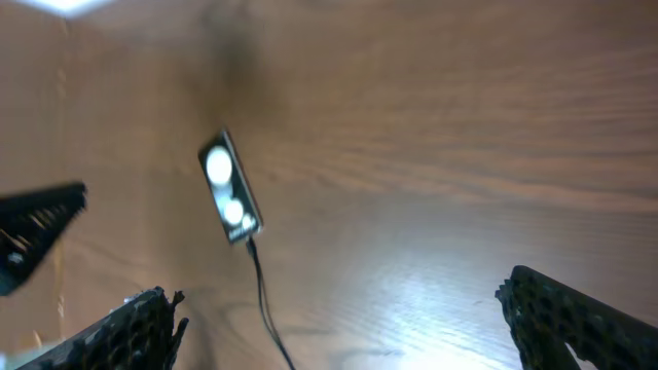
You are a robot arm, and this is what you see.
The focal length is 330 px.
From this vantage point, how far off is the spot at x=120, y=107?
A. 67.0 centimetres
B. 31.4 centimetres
A
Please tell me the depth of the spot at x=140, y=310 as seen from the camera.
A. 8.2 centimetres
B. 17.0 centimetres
A
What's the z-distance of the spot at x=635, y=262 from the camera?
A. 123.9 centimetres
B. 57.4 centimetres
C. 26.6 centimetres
C
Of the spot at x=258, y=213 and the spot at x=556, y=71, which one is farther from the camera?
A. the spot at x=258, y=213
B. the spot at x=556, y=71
A
